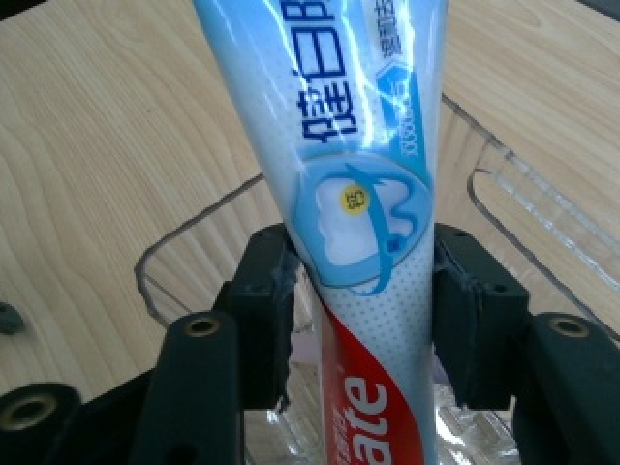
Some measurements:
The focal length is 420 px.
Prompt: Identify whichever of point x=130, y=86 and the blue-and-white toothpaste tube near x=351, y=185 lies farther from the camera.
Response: point x=130, y=86

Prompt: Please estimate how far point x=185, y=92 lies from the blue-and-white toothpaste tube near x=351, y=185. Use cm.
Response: 25.5 centimeters

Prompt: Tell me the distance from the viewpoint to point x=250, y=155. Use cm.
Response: 25.5 centimeters

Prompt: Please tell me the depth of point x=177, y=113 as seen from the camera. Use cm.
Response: 27.9 centimeters

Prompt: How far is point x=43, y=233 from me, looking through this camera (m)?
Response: 0.242 meters

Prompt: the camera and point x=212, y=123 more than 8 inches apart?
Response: yep

